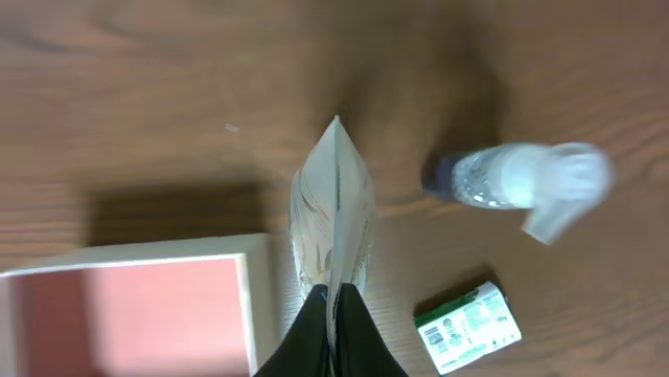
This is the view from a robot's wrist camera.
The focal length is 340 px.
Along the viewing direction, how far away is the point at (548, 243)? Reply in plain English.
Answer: It's about 34.0 cm away.
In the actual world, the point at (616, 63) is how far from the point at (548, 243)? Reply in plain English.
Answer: Roughly 19.0 cm in a straight line.
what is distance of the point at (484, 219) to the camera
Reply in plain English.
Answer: It's 34.0 cm away.
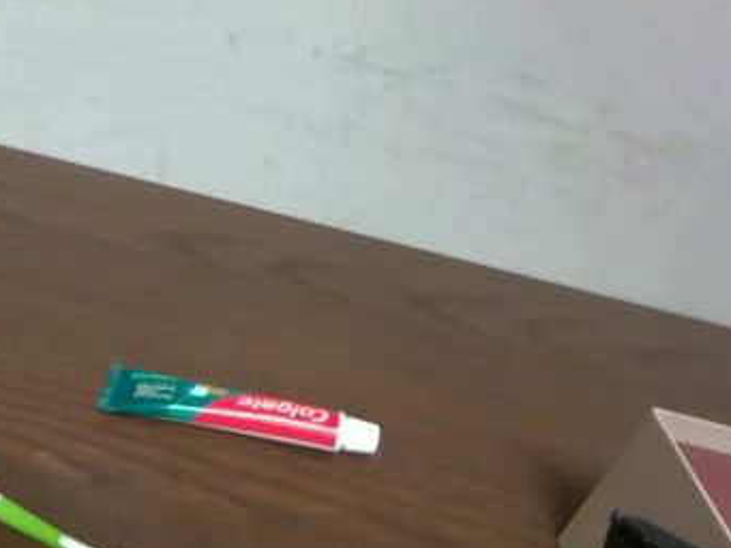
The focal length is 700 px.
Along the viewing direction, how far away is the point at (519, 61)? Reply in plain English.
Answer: It's about 58.2 cm away.
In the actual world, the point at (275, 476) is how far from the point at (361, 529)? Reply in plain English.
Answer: Roughly 4.9 cm in a straight line.
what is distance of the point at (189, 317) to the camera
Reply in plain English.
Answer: It's 43.8 cm away.
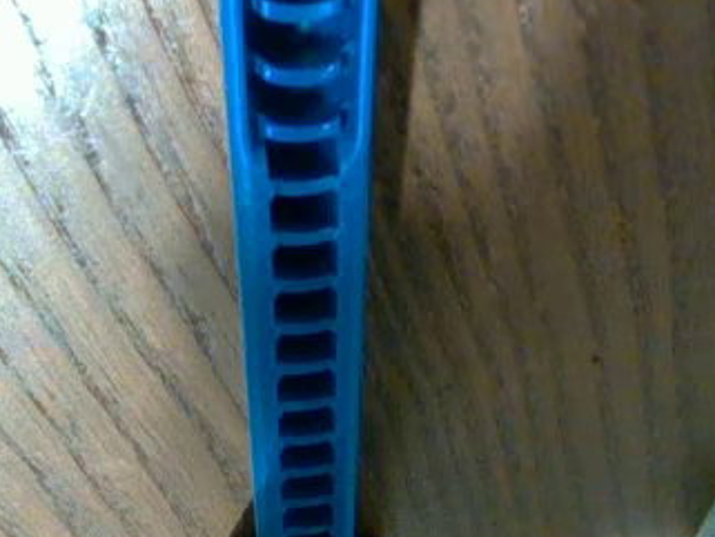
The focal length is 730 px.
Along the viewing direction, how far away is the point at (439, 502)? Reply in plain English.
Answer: It's about 9.0 cm away.
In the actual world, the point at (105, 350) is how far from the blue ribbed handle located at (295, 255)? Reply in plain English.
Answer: Roughly 2.4 cm in a straight line.
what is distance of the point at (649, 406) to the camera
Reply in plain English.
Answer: It's 8.5 cm away.
